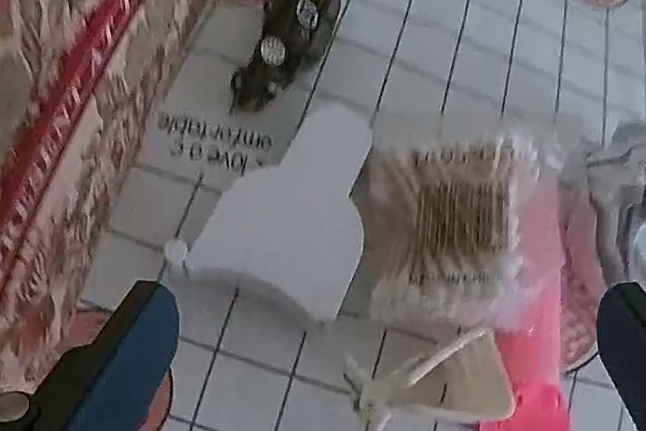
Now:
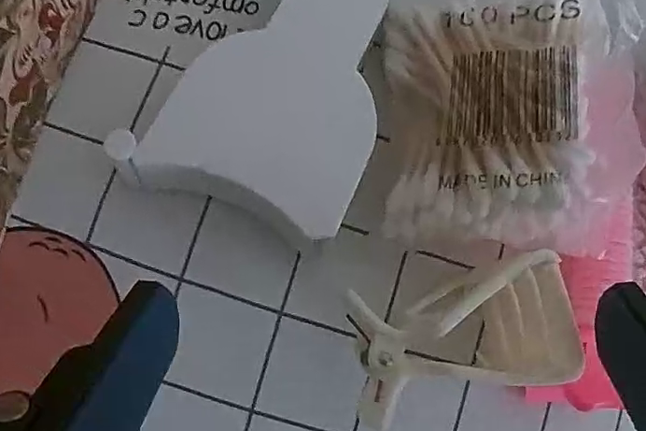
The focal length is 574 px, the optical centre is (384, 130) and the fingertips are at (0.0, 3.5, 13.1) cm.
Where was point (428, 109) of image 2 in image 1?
[402, 225]
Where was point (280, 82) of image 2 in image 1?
[292, 207]
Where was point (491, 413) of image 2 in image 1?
out of view
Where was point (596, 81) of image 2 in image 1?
[525, 204]
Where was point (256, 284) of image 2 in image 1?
[273, 354]
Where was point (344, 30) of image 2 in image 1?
[337, 168]
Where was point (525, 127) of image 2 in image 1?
[470, 239]
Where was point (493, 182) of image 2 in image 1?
[447, 280]
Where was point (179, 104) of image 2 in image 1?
[218, 222]
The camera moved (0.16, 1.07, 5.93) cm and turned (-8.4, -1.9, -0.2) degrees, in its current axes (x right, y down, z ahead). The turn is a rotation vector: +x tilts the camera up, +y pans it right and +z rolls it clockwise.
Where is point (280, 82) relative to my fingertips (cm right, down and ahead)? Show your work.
Same point in image 1: (292, 207)
Lens distortion: small
With the camera's turn undone = (292, 207) rotated by (8.4, 1.9, 0.2) degrees = (312, 122)
Parallax in y = 122 - 82 = 40 px
Pixels from centre = 122 - 130 = -8 px
Depth = (focal length * move down - pixels from centre * move ahead) / parallax = (574 * 1.07 - (-8) * 5.93) / 40 = (614.18 - (-47.44)) / 40 = 661.62 / 40 = 16.5 cm
Right of the camera = (x - centre x) * depth / focal length = (280 - 384) * 16.5 / 574 = -3.0 cm
Down from the camera = (y - centre y) * depth / focal length = (82 - 130) * 16.5 / 574 = -1.4 cm
From the fingertips = (right, down, depth) - fingertips = (-3.0, -1.4, 16.5) - (0.0, 3.5, 13.1) = (-3.0, -4.9, 3.4) cm
If I closed now, would that point be between the fingertips? no
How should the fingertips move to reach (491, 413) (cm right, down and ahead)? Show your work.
Same point in image 1: out of view, so can't triangulate
Depth ~ 16.2 cm
Right of the camera ~ 3.3 cm
Down from the camera ~ 8.9 cm
From the fingertips = (right, down, depth) - fingertips = (3.3, 8.9, 16.2) - (0.0, 3.5, 13.1) = (3.3, 5.4, 3.1) cm
If I closed now, would that point be between the fingertips? no
